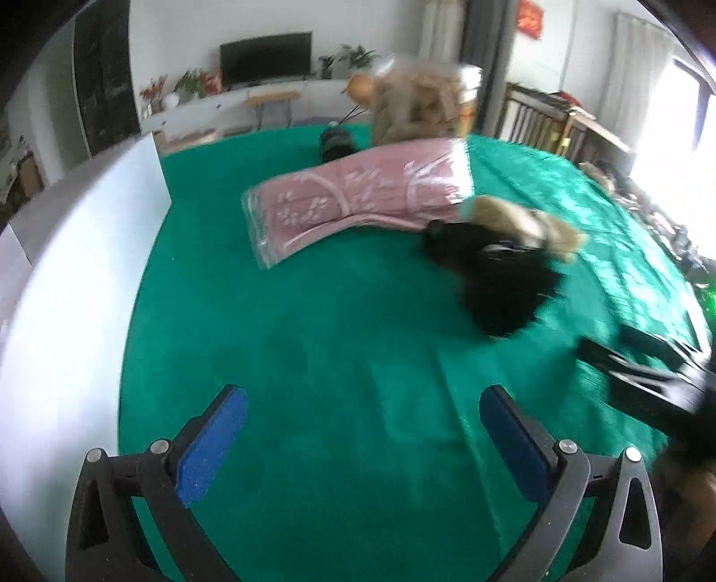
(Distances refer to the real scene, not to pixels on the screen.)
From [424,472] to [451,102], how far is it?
0.970 feet

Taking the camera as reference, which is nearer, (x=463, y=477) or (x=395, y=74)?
(x=463, y=477)

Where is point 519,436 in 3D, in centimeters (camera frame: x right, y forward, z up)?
(5.1, 7.2, -4.2)

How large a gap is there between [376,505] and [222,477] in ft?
0.26

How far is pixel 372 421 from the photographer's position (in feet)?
0.45

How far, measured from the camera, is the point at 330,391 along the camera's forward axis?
0.15 meters

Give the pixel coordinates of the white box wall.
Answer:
[66, 278]

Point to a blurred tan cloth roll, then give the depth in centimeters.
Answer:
[528, 224], 20.0 centimeters

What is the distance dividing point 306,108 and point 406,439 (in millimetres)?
2812

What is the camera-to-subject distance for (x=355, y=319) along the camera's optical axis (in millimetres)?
178

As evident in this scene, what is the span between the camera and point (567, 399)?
146 millimetres

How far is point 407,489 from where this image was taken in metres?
0.12

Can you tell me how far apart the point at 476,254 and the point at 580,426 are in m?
0.15

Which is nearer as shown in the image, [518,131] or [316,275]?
[316,275]

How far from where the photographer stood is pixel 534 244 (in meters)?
0.21

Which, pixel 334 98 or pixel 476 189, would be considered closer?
pixel 476 189

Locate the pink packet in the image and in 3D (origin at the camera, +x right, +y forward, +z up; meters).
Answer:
(358, 197), at (-0.003, 0.207, 0.087)

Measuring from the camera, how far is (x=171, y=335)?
0.519 feet

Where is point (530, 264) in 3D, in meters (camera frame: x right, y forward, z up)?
(0.110, 0.155, 0.028)

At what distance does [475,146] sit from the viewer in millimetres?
448
